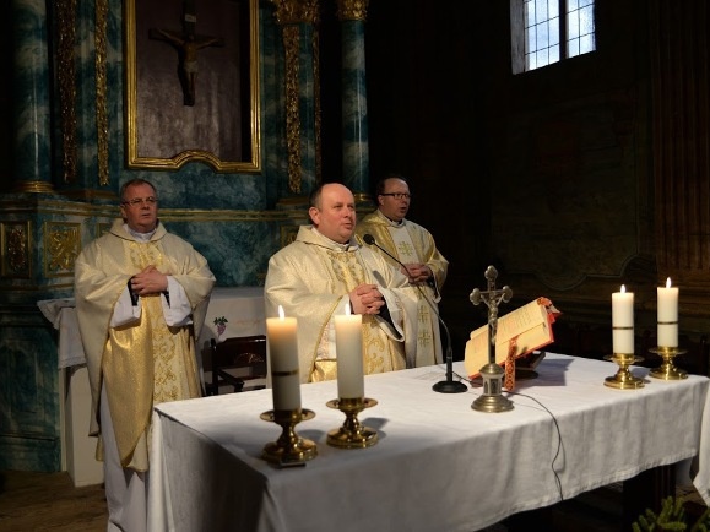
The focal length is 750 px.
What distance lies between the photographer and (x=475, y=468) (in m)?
2.07

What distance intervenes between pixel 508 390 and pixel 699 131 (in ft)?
12.4

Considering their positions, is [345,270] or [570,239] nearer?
[345,270]

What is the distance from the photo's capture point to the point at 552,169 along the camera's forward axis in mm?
6984

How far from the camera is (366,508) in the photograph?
1861mm

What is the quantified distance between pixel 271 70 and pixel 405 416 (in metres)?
5.50

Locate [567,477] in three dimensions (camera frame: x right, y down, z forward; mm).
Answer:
(657, 655, 2315)

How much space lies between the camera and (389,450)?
6.35 feet

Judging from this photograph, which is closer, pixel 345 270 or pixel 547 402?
pixel 547 402

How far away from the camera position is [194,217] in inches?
263

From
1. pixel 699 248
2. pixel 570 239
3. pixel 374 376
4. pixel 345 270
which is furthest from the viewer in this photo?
pixel 570 239

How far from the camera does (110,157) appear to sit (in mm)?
6285

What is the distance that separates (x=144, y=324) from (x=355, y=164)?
139 inches

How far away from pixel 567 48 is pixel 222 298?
404 cm

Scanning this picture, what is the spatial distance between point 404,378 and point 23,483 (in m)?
3.30

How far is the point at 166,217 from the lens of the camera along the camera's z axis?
653cm

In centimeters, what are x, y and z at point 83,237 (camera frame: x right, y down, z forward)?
(-211, -22, 579)

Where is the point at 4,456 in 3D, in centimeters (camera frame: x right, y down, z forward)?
(-249, 135, 529)

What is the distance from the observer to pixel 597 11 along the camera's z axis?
6.44 metres

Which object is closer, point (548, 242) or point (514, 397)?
point (514, 397)

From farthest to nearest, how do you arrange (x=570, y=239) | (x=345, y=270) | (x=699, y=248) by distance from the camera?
(x=570, y=239)
(x=699, y=248)
(x=345, y=270)

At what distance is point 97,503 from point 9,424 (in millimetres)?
1209

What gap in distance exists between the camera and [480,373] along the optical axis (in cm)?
243
